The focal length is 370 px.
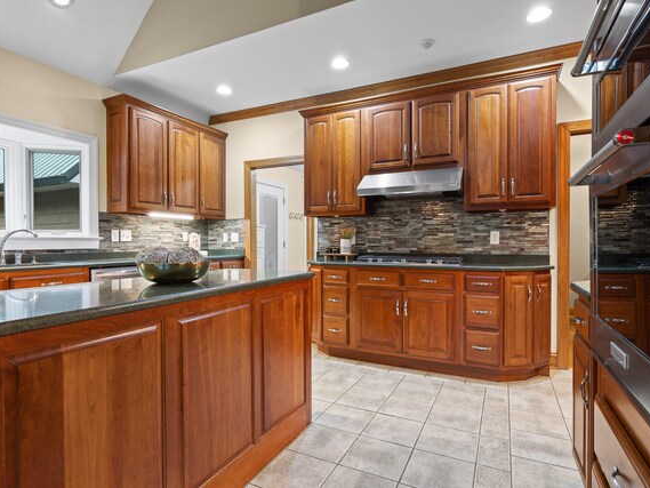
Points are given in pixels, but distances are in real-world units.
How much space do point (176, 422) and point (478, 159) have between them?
9.75 ft

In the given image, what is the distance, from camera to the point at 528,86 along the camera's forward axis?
3.04 metres

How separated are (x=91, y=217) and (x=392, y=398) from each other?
3.30m

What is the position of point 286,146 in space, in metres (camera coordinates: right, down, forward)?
(-0.47, -1.18, 4.51)

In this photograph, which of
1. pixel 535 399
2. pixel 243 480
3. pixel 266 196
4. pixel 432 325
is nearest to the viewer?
pixel 243 480

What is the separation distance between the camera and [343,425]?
89.0 inches

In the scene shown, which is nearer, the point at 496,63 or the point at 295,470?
the point at 295,470

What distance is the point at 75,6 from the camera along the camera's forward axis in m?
3.03

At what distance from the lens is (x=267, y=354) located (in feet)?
6.16

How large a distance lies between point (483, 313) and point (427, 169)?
1.35m

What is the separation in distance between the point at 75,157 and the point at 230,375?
3.27 m

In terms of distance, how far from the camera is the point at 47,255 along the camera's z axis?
3.40 metres

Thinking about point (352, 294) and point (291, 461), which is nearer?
point (291, 461)

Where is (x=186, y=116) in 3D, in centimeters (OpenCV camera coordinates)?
(-173, -160, 465)

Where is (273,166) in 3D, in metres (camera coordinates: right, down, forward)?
(-0.65, -0.98, 4.70)

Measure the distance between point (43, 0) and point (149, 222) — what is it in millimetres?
2191

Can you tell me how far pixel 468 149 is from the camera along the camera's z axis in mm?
3248

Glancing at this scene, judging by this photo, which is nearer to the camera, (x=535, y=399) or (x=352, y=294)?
(x=535, y=399)

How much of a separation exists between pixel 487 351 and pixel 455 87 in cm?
226

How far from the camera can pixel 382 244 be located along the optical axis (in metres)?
3.97

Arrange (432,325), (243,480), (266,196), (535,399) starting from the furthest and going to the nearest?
1. (266,196)
2. (432,325)
3. (535,399)
4. (243,480)

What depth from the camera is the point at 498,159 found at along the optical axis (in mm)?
3154

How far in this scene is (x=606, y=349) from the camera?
3.64 ft
